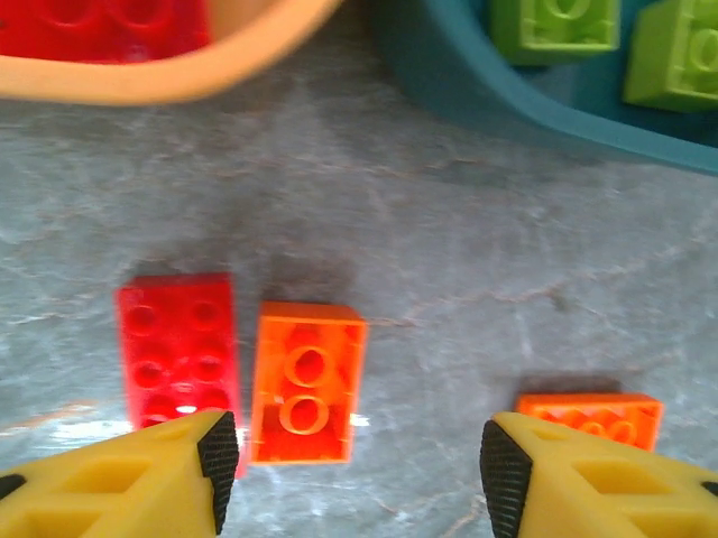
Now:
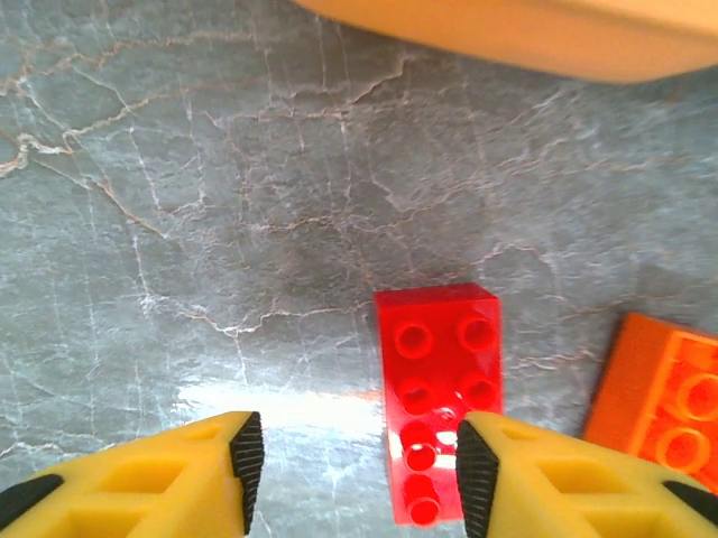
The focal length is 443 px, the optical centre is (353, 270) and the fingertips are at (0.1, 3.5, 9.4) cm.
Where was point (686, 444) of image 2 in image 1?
[308, 409]
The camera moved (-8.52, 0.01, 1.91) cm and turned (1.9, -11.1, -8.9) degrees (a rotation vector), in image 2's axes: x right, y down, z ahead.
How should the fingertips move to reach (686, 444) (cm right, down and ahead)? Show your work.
Match in image 1: (308, 409)
Lens distortion: small
Without the rotation = (308, 409) rotated by (-1.9, 11.1, 8.9) degrees = (371, 422)
Disparity in x = 371 - 686 = -315 px
Pixels from centre = 371 - 353 = 18 px
Depth = (focal length * move right - pixels from centre * move ahead) / disparity = (443 * (-8.52) - 18 * 1.91) / (-315) = (-3774.36 - 34.38) / (-315) = -3808.74 / (-315) = 12.1 cm
Right of the camera = (x - centre x) * depth / focal length = (686 - 353) * 12.1 / 443 = 9.1 cm
Down from the camera = (y - centre y) * depth / focal length = (444 - 270) * 12.1 / 443 = 4.8 cm
From the fingertips = (right, down, depth) - fingertips = (9.1, 4.8, 12.1) - (0.1, 3.5, 9.4) = (9.0, 1.3, 2.7) cm
Would the fingertips close on that exact spot? no
